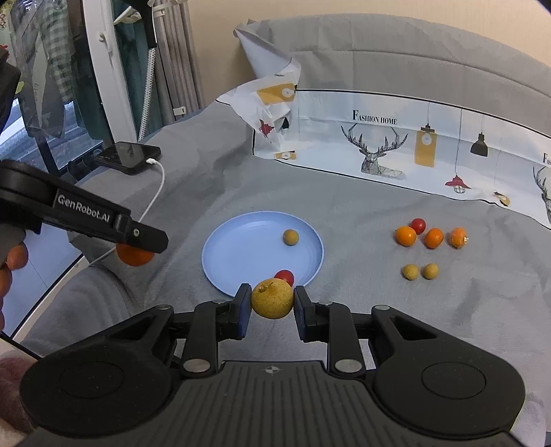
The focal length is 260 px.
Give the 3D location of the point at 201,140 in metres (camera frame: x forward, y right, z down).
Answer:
(0.484, -0.144, -0.182)

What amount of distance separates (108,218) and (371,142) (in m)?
0.682

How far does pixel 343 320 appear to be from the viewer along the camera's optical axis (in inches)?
3.25

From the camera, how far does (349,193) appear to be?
54.1cm

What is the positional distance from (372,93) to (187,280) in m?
0.624

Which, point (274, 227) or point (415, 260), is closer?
point (415, 260)

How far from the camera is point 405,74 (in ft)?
1.672

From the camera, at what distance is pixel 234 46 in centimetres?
81.3

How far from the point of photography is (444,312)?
0.995ft

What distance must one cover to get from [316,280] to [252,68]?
63.8cm

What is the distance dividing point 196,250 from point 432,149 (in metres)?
0.628

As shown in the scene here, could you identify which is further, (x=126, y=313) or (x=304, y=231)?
(x=304, y=231)

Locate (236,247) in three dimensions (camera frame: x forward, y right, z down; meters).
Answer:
(0.434, -0.063, 0.027)

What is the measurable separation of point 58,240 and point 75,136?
4.421 feet

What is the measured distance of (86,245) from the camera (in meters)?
0.307

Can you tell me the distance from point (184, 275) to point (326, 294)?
0.225m

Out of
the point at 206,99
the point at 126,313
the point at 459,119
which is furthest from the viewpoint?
the point at 206,99

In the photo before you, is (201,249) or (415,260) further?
(201,249)

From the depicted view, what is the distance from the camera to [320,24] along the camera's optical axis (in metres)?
0.537

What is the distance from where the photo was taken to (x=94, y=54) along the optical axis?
0.684 meters

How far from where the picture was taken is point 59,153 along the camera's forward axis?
1.724 m

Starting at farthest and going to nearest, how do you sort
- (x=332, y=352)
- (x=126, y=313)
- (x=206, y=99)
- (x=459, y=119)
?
1. (x=206, y=99)
2. (x=459, y=119)
3. (x=126, y=313)
4. (x=332, y=352)

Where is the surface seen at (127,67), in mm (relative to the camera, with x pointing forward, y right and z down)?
(752, -586, -656)
